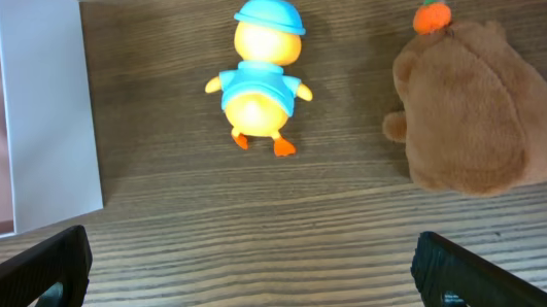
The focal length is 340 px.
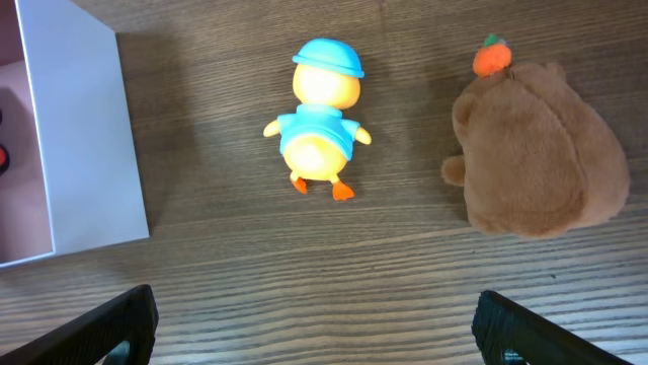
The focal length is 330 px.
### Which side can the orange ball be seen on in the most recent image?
right

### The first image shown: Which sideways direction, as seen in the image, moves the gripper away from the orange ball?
left

